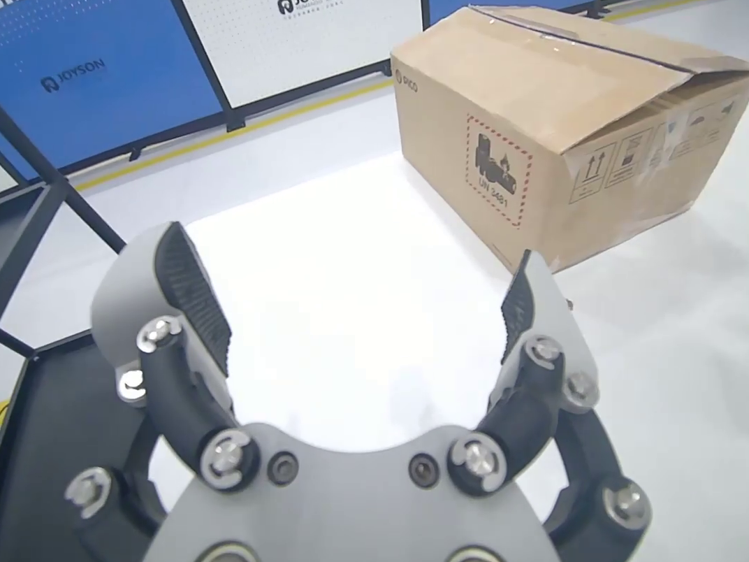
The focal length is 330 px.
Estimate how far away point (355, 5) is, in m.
2.115
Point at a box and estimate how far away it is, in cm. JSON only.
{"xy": [569, 145], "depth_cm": 22.8}
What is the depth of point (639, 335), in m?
0.288
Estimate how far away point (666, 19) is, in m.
2.255
